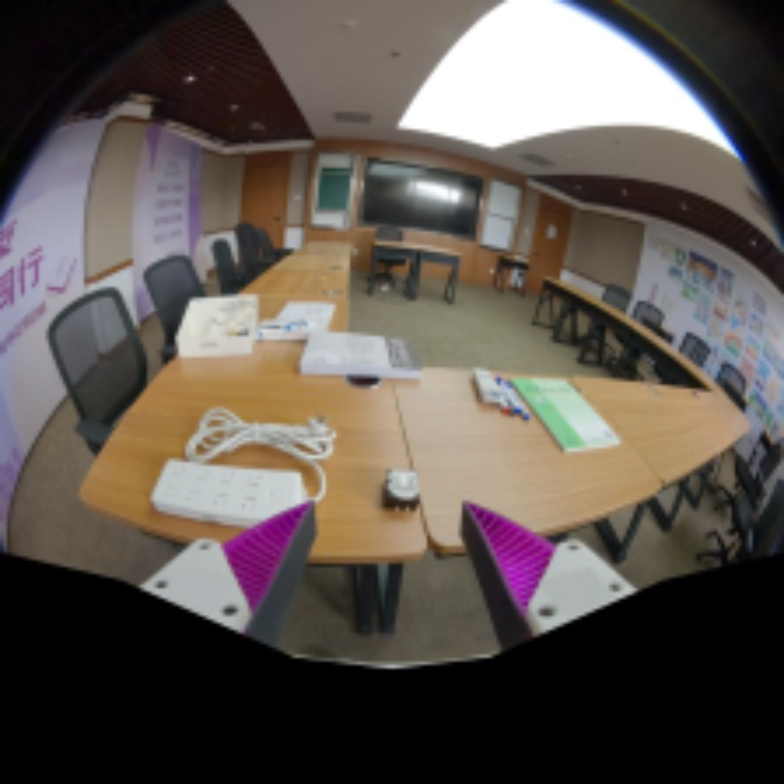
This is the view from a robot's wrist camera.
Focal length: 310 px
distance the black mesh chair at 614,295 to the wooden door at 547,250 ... 2697 mm
